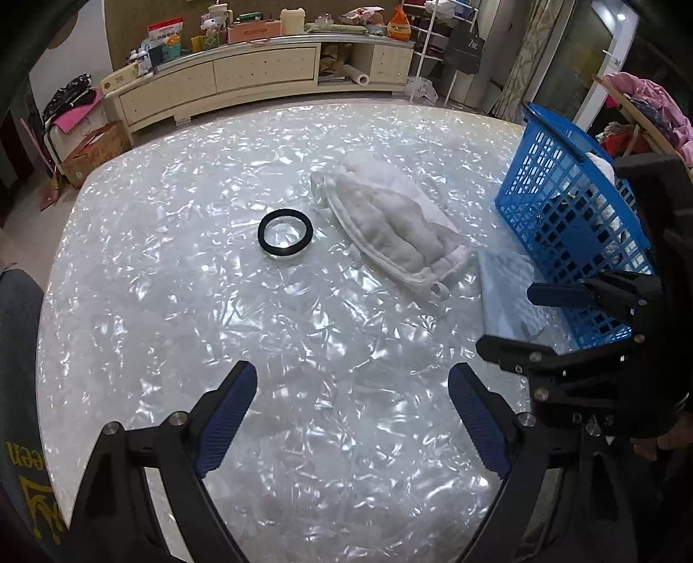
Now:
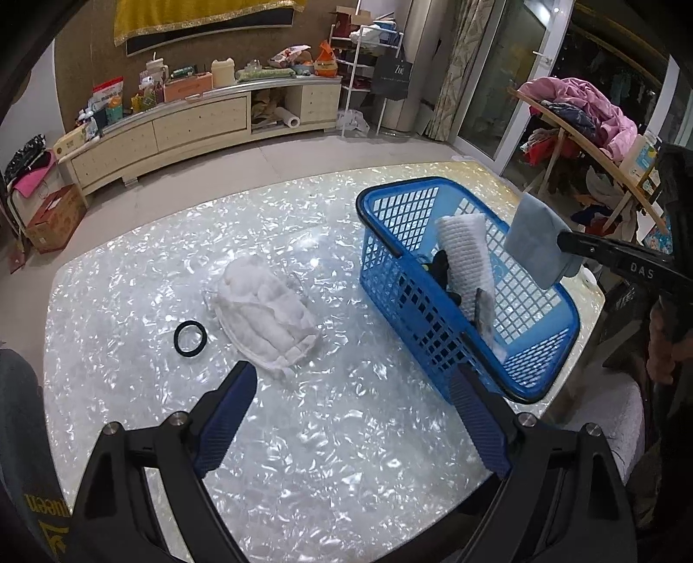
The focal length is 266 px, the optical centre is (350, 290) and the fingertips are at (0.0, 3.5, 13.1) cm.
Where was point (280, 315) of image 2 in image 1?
[426, 214]
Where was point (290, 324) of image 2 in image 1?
[442, 226]
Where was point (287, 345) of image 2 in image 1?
[436, 253]
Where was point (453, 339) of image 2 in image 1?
[628, 262]
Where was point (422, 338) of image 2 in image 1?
[582, 266]
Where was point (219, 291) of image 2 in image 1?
[341, 174]
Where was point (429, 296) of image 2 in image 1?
[614, 207]
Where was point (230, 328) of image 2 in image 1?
[353, 222]
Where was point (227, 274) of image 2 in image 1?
[347, 161]
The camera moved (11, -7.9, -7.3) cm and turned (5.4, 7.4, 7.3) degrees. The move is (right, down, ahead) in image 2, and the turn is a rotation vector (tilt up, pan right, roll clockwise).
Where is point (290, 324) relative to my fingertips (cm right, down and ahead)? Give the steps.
Match in image 1: (442, 226)
Lens distortion: small
With the camera's turn undone = (442, 226) rotated by (-5.4, -7.4, -7.3) degrees = (397, 245)
Parallax in x = 397 - 290 = 107 px
Pixels from centre = 397 - 350 = 47 px
Depth = (focal length * move right - pixels from centre * move ahead) / parallax = (266 * 11 - 47 * (-7.3)) / 107 = (2926 - (-343.1)) / 107 = 3269.1 / 107 = 30.6 cm
Right of the camera = (x - centre x) * depth / focal length = (290 - 350) * 30.6 / 266 = -6.9 cm
Down from the camera = (y - centre y) * depth / focal length = (324 - 290) * 30.6 / 266 = 3.9 cm
Offset = (right, down, depth) - fingertips = (-6.9, 3.9, 30.6) - (0.0, 3.5, 13.1) = (-6.9, 0.4, 17.5) cm
Between the fingers? no
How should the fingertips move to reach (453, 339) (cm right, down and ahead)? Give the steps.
Match in image 1: (628, 262)
Lens distortion: too large to triangulate
Depth by eye ≈ 22.0 cm
Right of the camera ≈ 9.2 cm
Down from the camera ≈ 4.3 cm
Offset = (right, down, depth) - fingertips = (9.2, 4.3, 22.0) - (0.0, 3.5, 13.1) = (9.2, 0.8, 8.9) cm
Between the fingers? no
